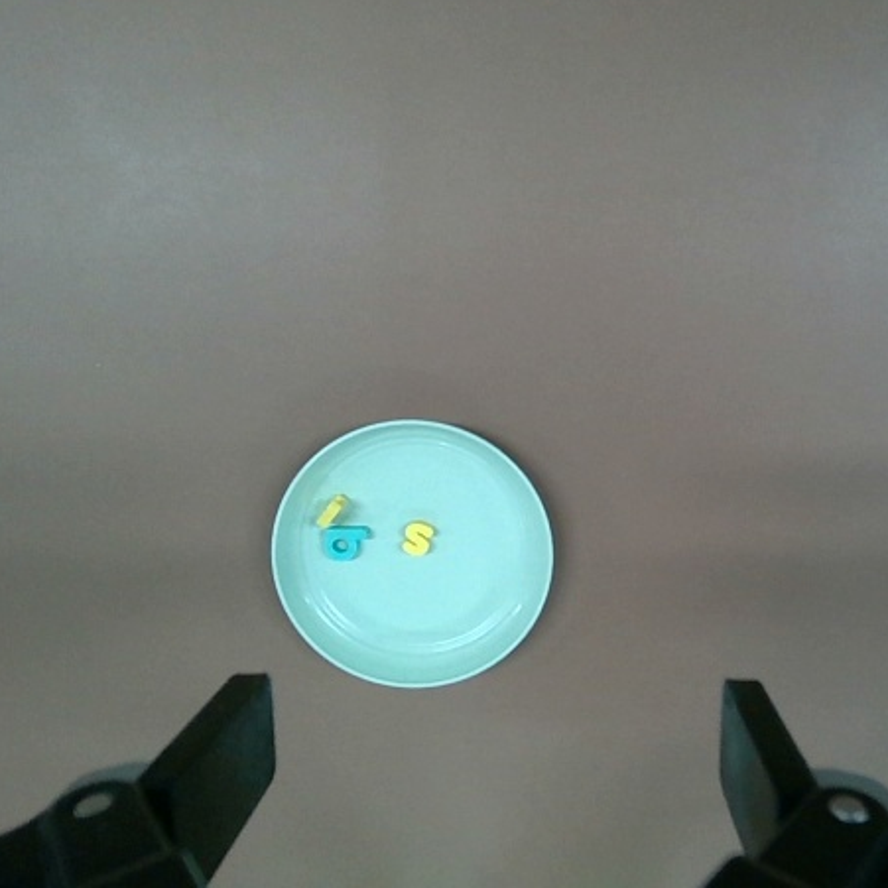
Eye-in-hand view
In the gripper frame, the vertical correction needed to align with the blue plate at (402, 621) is 13.8 centimetres down.
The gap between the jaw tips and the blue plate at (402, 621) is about 42.7 centimetres.
